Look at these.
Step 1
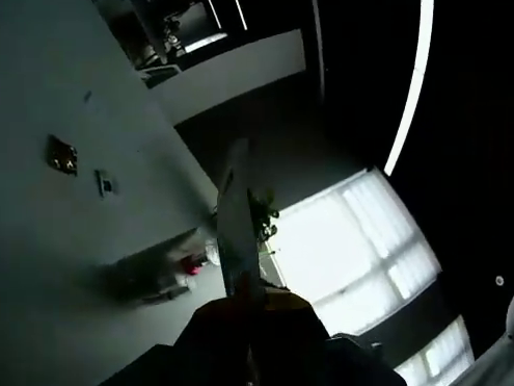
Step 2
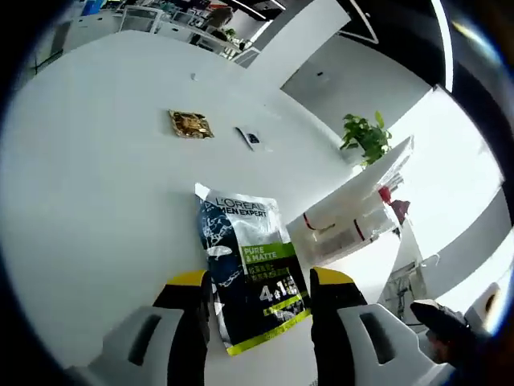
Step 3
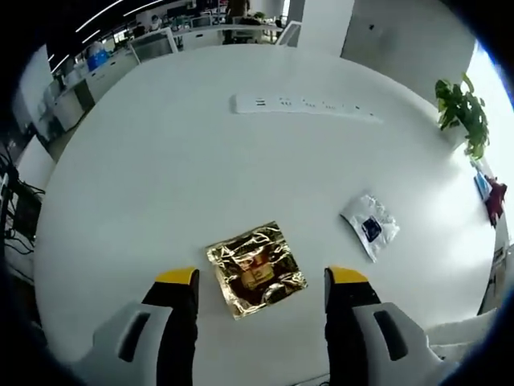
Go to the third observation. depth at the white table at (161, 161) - 0.6 ft
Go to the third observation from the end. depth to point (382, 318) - 5.9 ft
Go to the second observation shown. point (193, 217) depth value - 0.5 ft
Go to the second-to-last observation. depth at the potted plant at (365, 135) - 2.4 ft
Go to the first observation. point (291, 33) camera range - 7.9 ft
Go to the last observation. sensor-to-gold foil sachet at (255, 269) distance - 0.4 ft
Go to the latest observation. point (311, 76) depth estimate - 1.1 ft
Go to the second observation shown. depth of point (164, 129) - 0.6 ft
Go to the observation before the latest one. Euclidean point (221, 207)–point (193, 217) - 0.1 ft
